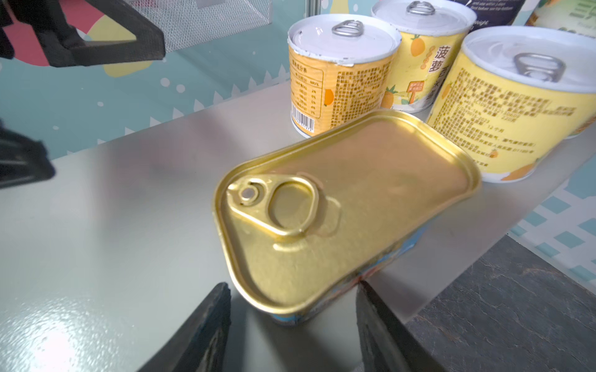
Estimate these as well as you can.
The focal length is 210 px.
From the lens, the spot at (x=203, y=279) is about 10.9 cm away.
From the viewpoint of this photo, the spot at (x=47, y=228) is 12.9 cm away.
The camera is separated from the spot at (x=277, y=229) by 6.8 cm.
